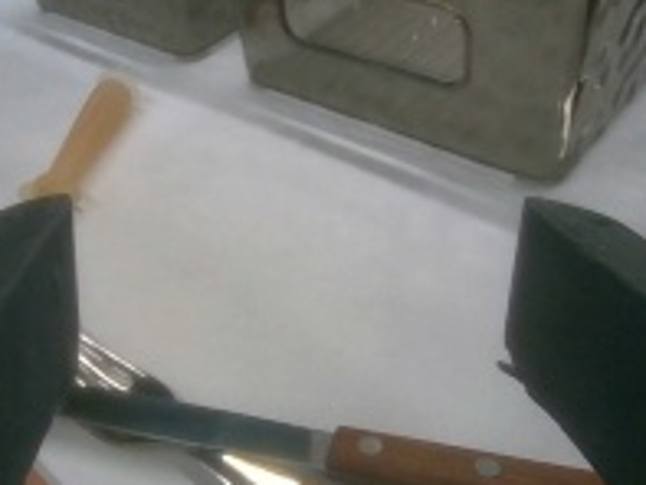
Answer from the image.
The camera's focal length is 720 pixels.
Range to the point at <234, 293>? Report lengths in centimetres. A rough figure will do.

The point at <234, 293> sits about 24 cm away.

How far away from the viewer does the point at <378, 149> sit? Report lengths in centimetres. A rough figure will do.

That's 28 cm.

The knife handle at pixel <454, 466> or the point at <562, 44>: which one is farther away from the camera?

I'd go with the point at <562, 44>.

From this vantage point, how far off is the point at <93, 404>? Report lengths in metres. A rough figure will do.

I'd estimate 0.20 m.

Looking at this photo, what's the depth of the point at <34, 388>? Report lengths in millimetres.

Approximately 78 mm.

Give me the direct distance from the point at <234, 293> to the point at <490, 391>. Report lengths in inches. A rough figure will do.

~3 in

